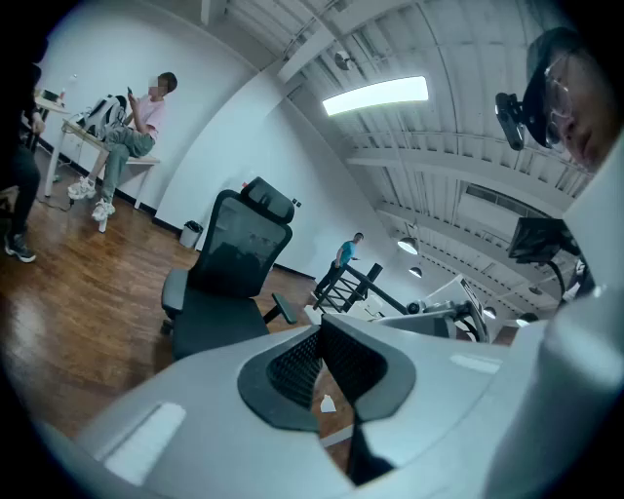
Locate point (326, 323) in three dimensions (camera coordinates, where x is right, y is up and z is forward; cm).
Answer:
(0.7, -5.6, 9.9)

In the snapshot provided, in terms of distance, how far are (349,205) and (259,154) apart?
224.6 centimetres

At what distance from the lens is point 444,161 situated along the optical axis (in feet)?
4.584

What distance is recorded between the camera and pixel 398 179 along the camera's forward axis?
2.648 m

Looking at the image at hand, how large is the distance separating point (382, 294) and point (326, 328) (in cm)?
182.9

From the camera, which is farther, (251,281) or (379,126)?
(379,126)

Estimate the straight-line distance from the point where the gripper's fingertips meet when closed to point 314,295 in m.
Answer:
3.024

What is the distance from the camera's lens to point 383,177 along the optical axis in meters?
2.901

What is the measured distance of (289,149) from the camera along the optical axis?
7.012 feet

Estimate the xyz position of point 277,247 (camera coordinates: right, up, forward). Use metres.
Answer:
(-0.263, -0.014, 0.965)

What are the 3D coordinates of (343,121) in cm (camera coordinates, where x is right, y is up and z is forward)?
(46.5, 214.7, 209.2)

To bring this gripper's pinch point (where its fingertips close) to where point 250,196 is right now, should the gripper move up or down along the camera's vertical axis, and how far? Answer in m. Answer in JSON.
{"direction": "up", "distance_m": 0.324}

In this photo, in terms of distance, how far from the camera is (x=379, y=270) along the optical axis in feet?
9.319

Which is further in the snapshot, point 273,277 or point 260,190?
point 273,277

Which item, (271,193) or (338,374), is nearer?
(338,374)

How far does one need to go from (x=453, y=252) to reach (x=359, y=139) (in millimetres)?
4092

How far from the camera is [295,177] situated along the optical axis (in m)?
2.441

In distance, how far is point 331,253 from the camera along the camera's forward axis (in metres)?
3.785

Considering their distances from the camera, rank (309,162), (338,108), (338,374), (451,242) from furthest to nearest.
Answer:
(451,242) > (309,162) > (338,108) > (338,374)

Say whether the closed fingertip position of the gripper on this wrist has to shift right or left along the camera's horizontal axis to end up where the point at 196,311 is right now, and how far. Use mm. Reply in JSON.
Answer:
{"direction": "left", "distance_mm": 592}

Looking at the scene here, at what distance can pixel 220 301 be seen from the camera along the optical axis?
2.412ft

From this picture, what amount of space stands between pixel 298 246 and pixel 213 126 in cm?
255.6

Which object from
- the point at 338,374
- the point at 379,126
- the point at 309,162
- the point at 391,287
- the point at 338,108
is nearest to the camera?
the point at 338,374

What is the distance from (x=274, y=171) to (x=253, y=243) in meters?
1.814

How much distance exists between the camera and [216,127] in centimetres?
133.1

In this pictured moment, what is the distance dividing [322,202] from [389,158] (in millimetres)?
1512

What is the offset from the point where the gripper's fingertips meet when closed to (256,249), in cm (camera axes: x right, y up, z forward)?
(-38.0, 2.2, 76.6)
